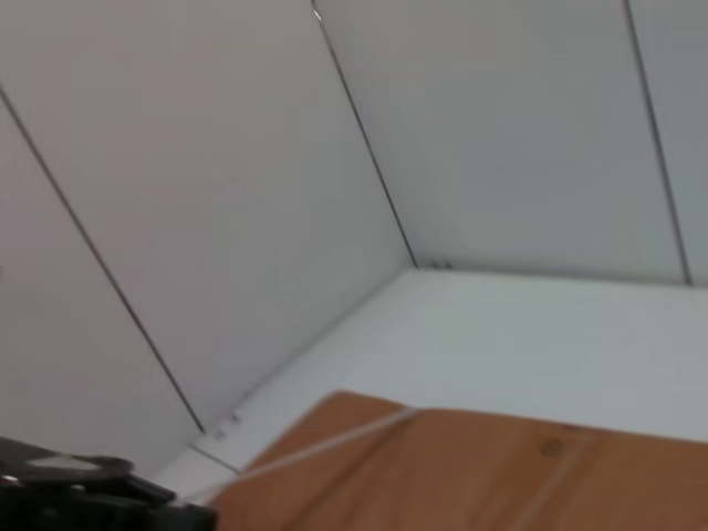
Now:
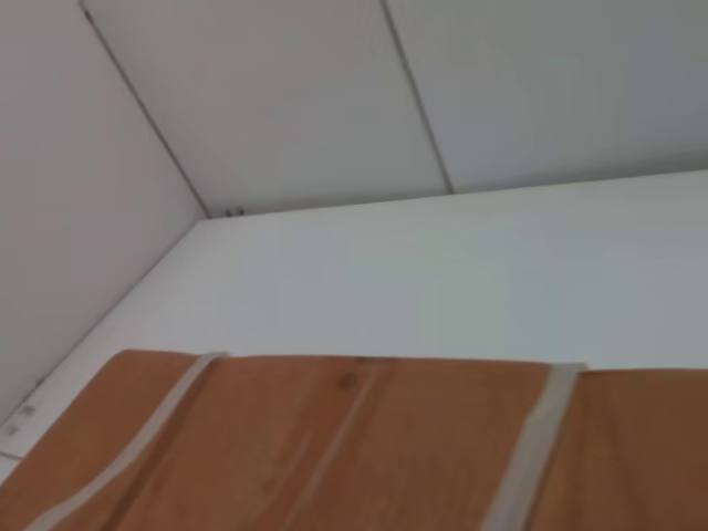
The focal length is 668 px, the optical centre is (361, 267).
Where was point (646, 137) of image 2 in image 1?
out of view
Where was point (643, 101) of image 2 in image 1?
out of view
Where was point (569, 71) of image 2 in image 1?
out of view
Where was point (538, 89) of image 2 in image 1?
out of view
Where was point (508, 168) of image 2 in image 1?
out of view
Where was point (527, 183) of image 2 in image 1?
out of view
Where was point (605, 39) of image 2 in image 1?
out of view
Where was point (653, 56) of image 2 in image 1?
out of view
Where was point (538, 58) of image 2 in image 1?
out of view
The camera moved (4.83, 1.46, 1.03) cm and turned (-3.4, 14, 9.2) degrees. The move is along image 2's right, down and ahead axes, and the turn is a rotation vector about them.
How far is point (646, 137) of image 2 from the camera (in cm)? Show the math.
Same point in image 1: out of view, so can't triangulate
Depth by eye ~ 54.4 cm
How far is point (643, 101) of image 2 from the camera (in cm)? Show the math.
Same point in image 1: out of view, so can't triangulate
Depth by eye ~ 52.7 cm
